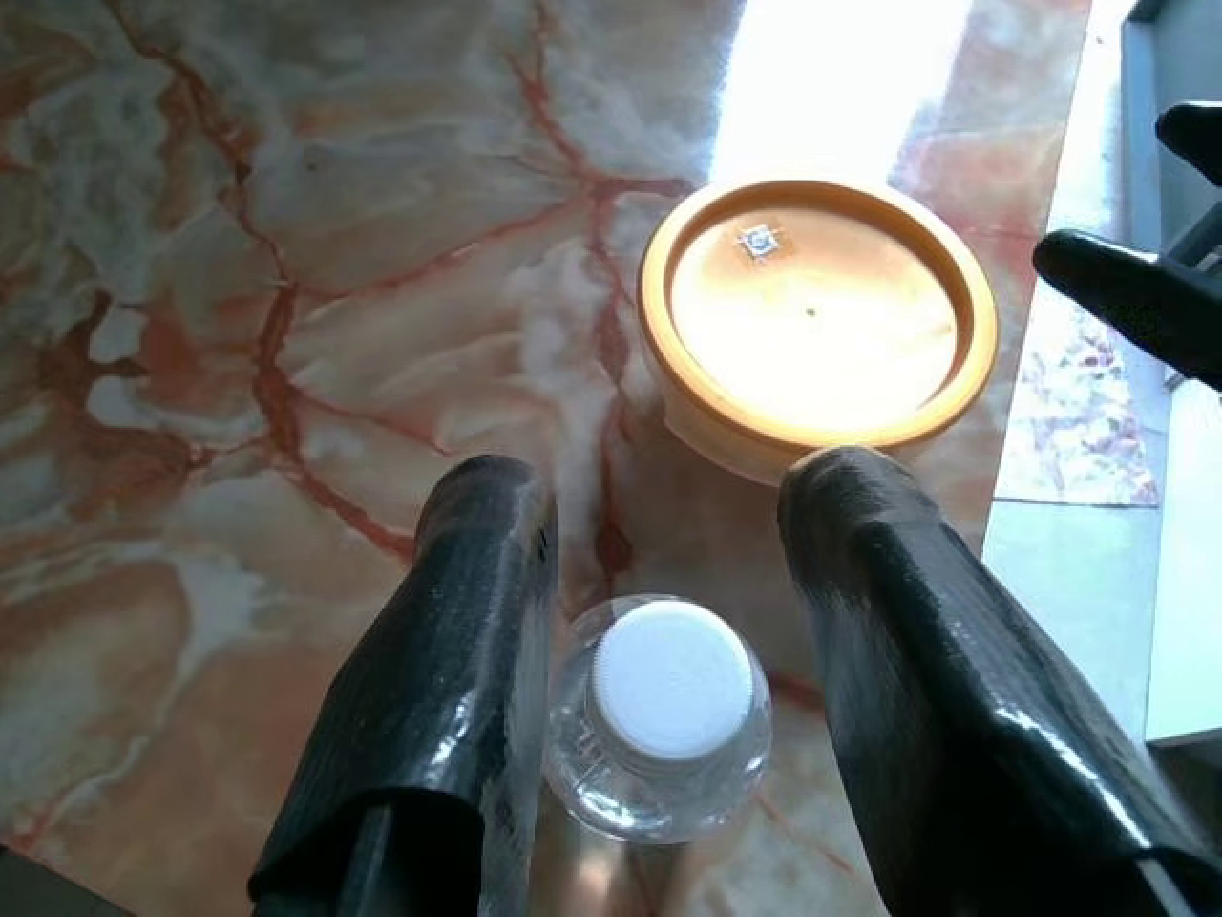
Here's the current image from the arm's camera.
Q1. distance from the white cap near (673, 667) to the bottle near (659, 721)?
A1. roughly 9 mm

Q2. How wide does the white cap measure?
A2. roughly 27 mm

